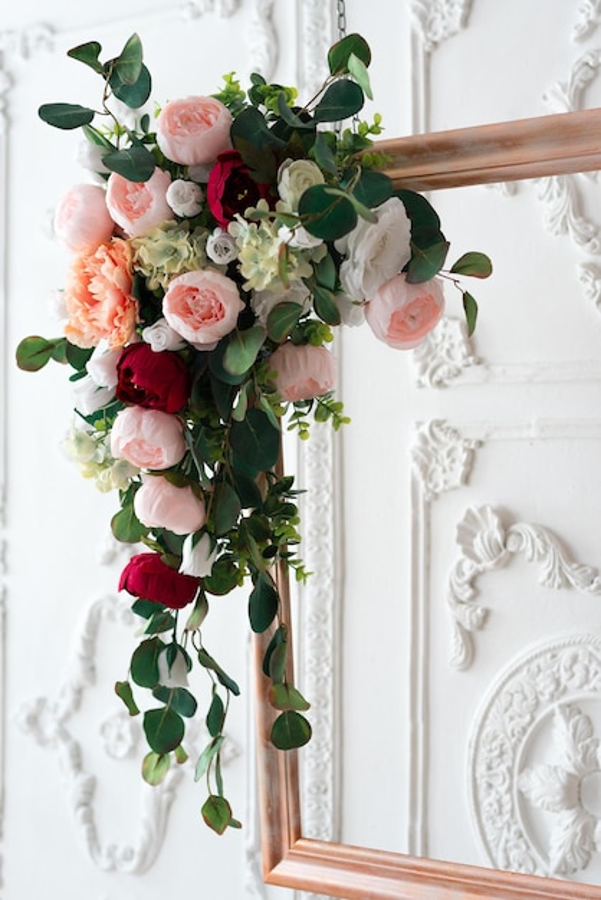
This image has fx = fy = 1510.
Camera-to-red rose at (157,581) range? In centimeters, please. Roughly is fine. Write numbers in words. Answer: One hundred forty-five centimetres
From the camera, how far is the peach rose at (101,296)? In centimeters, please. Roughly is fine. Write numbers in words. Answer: One hundred forty-three centimetres
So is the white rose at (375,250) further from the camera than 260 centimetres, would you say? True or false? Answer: False
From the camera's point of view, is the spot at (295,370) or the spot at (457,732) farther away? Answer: The spot at (457,732)
